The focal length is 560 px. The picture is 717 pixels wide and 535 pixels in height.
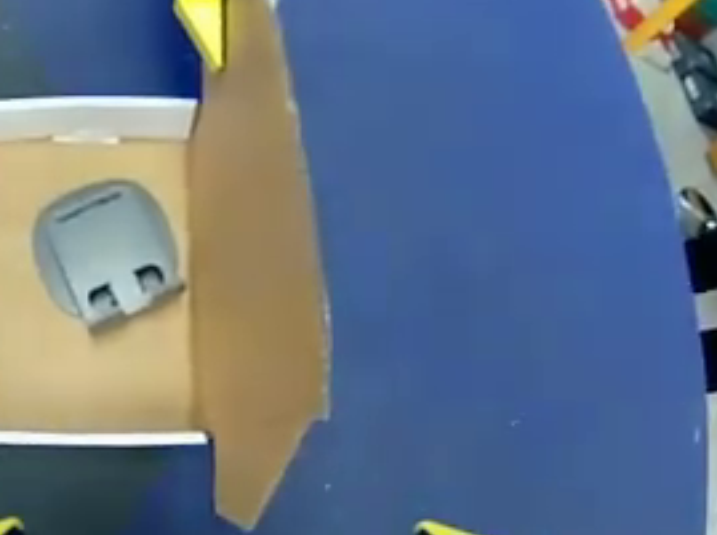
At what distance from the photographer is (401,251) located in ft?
1.284

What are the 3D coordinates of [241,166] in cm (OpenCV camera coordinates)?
(-4.6, -4.1, 22.0)

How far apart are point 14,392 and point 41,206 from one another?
11.7cm

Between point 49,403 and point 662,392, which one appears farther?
point 662,392

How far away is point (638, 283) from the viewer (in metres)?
0.491

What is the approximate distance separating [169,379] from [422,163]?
24.6cm

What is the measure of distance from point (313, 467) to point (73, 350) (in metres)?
0.159

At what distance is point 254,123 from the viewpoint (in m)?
0.198

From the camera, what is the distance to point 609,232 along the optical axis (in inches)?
19.39

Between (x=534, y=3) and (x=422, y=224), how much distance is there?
36.0cm

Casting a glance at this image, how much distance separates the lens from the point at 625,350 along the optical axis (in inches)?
18.04

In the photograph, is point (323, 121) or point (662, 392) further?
point (662, 392)

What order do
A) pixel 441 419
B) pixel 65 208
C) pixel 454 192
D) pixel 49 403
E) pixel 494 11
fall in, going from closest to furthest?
1. pixel 49 403
2. pixel 65 208
3. pixel 441 419
4. pixel 454 192
5. pixel 494 11

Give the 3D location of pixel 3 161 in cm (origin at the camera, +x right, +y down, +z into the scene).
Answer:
(-22.0, -7.4, 29.9)

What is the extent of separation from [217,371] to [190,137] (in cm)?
15.9

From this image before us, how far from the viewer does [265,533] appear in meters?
0.298

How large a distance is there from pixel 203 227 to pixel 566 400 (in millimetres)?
304

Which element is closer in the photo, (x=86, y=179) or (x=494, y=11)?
(x=86, y=179)

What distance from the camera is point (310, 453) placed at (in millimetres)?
323

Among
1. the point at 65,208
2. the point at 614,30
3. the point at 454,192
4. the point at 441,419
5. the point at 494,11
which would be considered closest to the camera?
the point at 65,208

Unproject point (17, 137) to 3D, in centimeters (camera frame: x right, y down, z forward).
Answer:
(-21.1, -8.9, 30.0)

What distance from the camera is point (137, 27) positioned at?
1.216 feet

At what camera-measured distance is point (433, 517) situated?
1.123 feet
